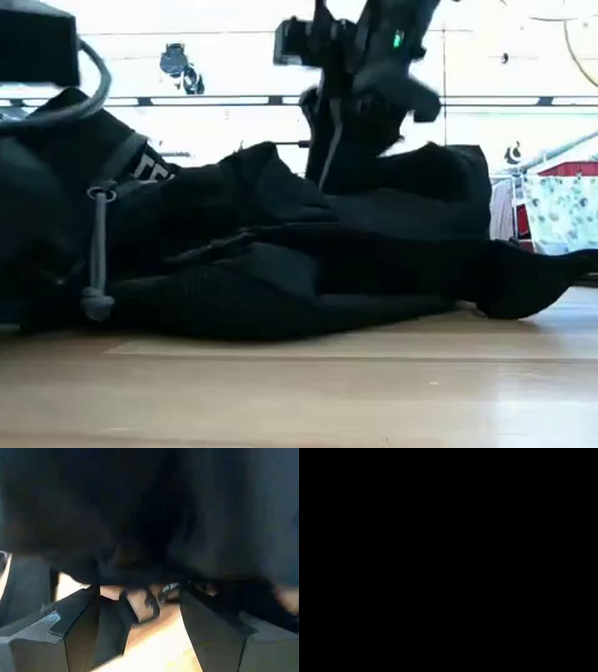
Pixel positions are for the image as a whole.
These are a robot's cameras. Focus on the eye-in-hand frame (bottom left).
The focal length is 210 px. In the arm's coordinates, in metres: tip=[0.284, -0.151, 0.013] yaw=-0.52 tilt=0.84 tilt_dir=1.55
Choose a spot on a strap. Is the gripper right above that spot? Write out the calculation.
Strap: pixel (137, 604)
Spot straight below the gripper: (155, 599)
Error right in the image ≈ -0.012 m
Error up in the image ≈ -0.002 m
Image right, in the arm's axes = (cos(yaw), sin(yaw)) = (cos(-0.52), sin(-0.52)) = (0.868, -0.497)
Image up, in the arm's axes = (-sin(yaw), cos(yaw)) = (0.497, 0.868)
Move = error right · image right + error up · image up = -0.012 · (0.868, -0.497) + (-0.002) · (0.497, 0.868) = (-0.011, 0.004) m
New position = tip + move = (0.284, -0.151) + (-0.011, 0.004) = (0.273, -0.147) m
Distance to move = √((-0.011)² + 0.004²) = 0.012 m
Lined up (within 0.02 m)? 0.012 < 0.02, so yes
